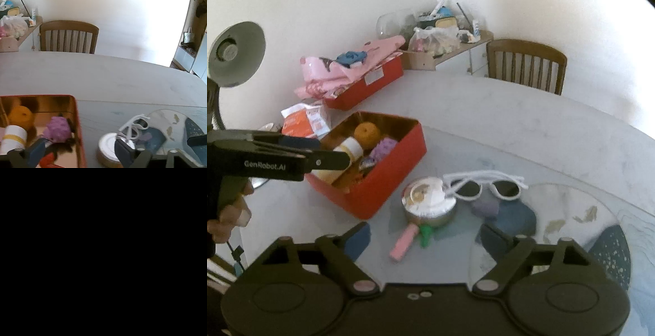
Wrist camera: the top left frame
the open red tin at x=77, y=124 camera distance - 25.5 cm
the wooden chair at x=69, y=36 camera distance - 114.0 cm
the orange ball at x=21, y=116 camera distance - 24.2 cm
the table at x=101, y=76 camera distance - 51.1 cm
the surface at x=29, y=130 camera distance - 27.6 cm
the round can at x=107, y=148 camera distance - 25.5 cm
